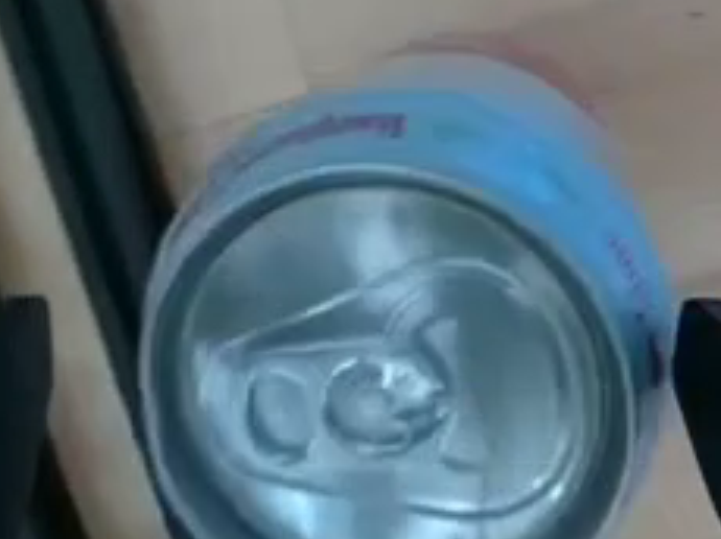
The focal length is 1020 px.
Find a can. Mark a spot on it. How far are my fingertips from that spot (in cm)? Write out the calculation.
Where the fingertips would meet: pixel (359, 338), depth ≈ 11.0 cm
Can: pixel (405, 358), depth ≈ 11.1 cm
Ahead = object depth - fingertip depth = 11.1 - 11.0 = 0.1 cm
Right of the fingertips ≈ 0.5 cm
Down from the fingertips ≈ 0.2 cm
Total distance = sqrt(ahead^2 + right^2 + down^2) = sqrt(0.1^2 + 0.5^2 + 0.2^2) = 0.5 cm
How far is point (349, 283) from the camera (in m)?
0.112
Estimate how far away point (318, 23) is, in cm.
23.7
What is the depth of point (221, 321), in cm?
11.7
